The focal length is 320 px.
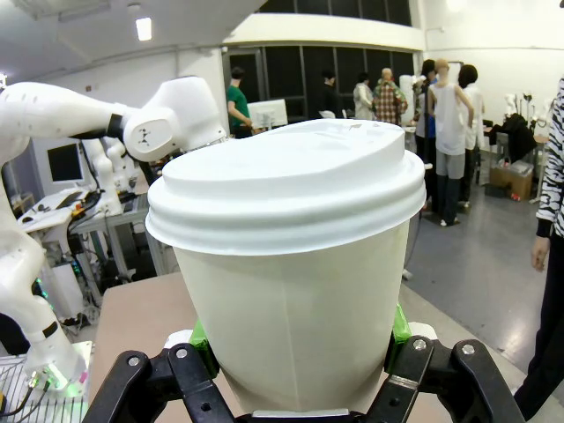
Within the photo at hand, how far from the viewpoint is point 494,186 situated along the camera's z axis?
3.868 meters

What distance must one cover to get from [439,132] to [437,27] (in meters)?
4.766

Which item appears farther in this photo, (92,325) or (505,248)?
(505,248)

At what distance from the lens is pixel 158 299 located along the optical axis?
0.834 m

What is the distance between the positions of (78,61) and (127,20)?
6.464 feet

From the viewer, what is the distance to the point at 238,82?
13.483 ft

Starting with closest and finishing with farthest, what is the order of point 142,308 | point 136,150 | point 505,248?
point 136,150 → point 142,308 → point 505,248

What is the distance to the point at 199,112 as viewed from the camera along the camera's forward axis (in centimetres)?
50.9

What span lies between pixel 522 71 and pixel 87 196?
21.001ft

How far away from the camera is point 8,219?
0.572m

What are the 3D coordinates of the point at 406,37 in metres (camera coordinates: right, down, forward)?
(2.965, -4.337, 6.410)

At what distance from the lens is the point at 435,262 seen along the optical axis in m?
2.394

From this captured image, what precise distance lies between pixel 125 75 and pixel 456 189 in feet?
18.482

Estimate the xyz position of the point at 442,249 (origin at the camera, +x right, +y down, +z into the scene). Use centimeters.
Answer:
(140.1, 26.8, 256.1)

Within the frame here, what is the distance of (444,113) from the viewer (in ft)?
8.462

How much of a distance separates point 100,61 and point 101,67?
12.3 cm

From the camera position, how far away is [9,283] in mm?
527

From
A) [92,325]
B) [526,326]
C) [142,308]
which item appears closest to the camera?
[142,308]

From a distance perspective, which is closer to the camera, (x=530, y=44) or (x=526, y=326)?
(x=526, y=326)

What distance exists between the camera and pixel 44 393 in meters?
0.591

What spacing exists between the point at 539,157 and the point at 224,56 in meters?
5.789

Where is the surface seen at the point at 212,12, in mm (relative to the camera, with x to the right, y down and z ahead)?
(-899, -2665, 3483)

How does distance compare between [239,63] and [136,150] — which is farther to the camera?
[239,63]
